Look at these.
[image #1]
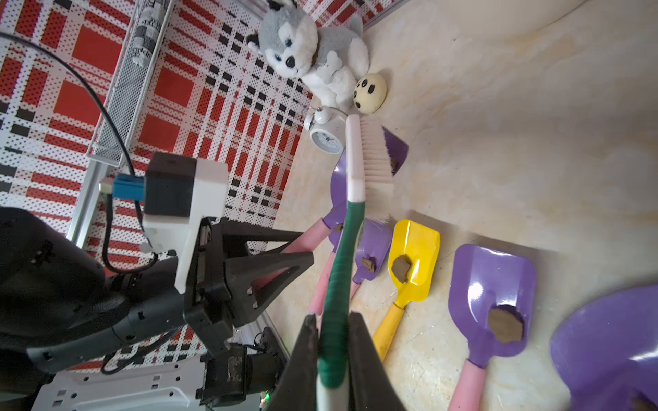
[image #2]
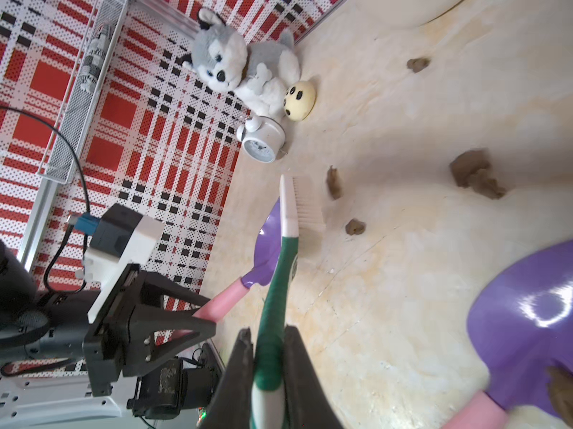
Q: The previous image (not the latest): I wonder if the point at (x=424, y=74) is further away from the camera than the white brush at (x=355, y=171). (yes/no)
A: Yes
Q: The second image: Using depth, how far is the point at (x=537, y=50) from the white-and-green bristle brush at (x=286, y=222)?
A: About 24.7 centimetres
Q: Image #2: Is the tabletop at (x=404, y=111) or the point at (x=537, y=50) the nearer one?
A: The point at (x=537, y=50)
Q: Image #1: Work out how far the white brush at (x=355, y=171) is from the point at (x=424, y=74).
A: About 32.2 centimetres
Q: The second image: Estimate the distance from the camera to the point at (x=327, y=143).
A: About 39.8 centimetres
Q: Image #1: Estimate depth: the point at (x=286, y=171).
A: About 77.2 centimetres
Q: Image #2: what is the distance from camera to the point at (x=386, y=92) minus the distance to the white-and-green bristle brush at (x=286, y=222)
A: About 17.3 centimetres
